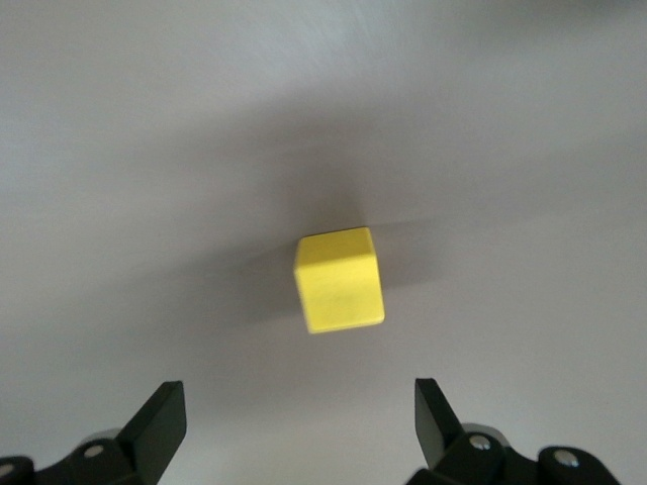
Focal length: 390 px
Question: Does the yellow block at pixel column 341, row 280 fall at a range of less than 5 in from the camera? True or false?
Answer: False

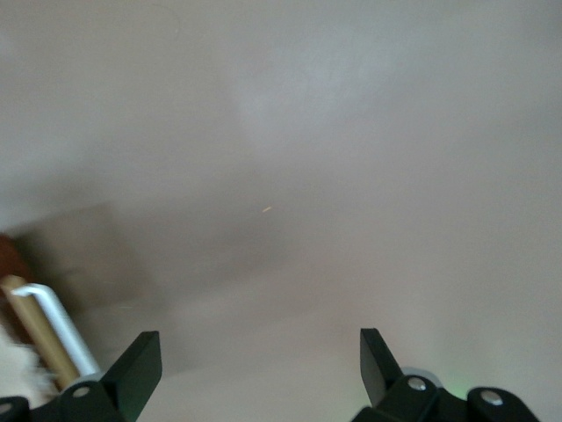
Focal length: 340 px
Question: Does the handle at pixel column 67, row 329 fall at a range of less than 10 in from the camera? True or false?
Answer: False

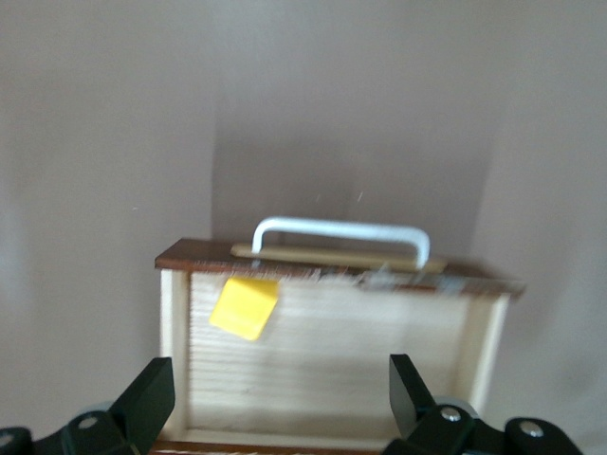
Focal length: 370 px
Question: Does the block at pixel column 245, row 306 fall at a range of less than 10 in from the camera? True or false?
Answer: False

